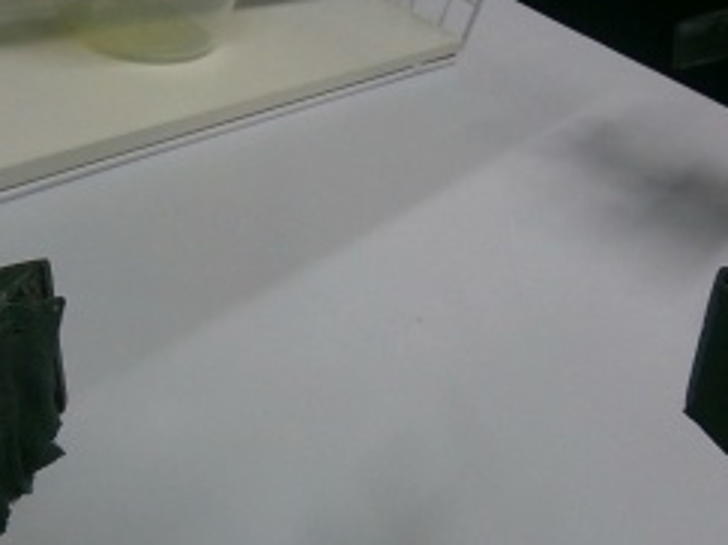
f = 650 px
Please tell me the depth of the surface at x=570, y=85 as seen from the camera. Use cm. 48.2 cm
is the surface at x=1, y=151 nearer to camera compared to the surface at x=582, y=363 yes
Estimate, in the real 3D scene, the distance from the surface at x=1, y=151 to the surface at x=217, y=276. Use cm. 8.7 cm
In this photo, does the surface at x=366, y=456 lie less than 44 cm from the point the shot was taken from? yes
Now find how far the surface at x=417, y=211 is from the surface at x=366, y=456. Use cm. 13.5 cm
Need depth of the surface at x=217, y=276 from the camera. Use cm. 22.4 cm
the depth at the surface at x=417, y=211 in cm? 29.5 cm
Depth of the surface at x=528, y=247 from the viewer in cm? 30.0 cm
